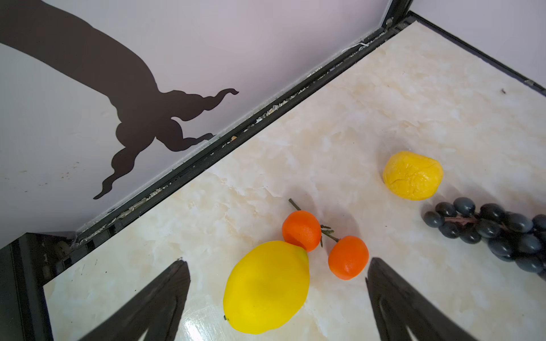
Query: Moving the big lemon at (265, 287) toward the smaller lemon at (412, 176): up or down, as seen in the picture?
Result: Up
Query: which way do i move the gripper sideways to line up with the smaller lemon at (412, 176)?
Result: Right
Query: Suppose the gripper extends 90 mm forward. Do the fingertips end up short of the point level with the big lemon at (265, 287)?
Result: No
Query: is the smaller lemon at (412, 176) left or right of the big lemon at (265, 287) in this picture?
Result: Right
